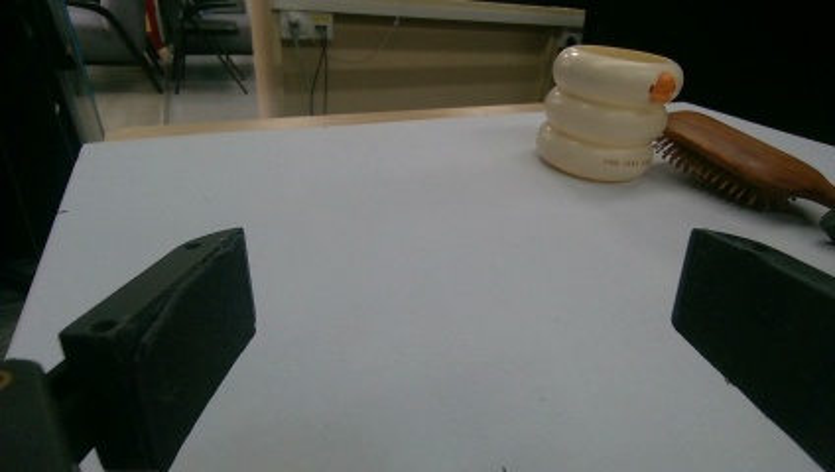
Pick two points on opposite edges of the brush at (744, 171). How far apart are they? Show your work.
Real span ~ 5.2 cm
Edges: (731, 200), (759, 141)
Span in the image = sqrt((759 - 731)**2 + (200 - 141)**2) = 65 px
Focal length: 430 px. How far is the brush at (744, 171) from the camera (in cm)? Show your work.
Distance from the camera = focal length * real span / span in the image = 430 * 5.2 / 65 = 34.4 cm
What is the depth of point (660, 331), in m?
0.210
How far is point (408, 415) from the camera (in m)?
0.157
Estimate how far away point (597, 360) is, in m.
0.188
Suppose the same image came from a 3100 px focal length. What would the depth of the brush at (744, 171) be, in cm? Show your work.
Distance from the camera = focal length * real span / span in the image = 3100 * 5.2 / 65 = 248.0 cm
